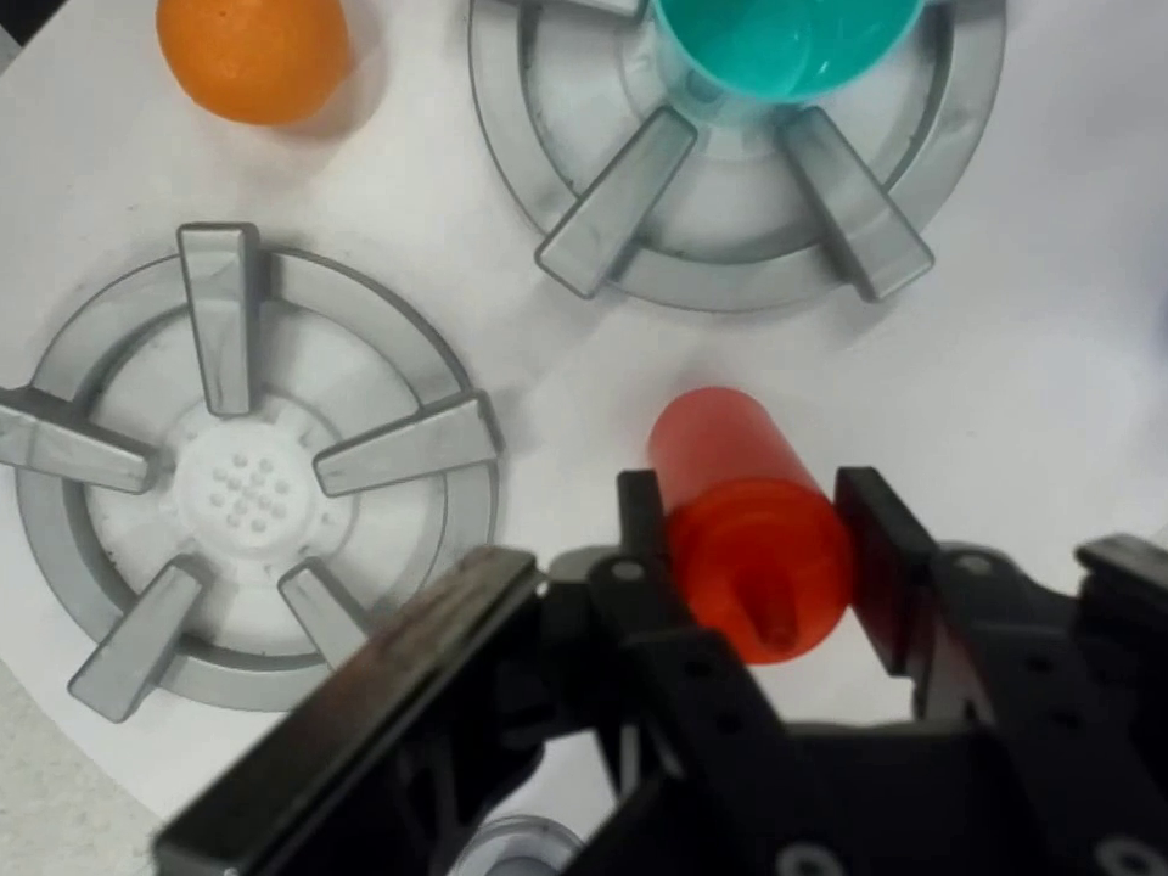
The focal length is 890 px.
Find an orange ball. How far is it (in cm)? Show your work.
Pixel: (253, 55)
Endpoints: (168, 63), (351, 63)
Apparent size = 351 − 168 = 183 px
Actual size ≈ 4.0 cm
Depth = focal length × actual size ÷ apparent size = 890 × 4.0 ÷ 183 = 19.5 cm
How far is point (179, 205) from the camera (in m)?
0.239
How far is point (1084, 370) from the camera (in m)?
0.241
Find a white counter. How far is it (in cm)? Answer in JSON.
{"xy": [1038, 451], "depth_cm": 24.6}
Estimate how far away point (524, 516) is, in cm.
25.3
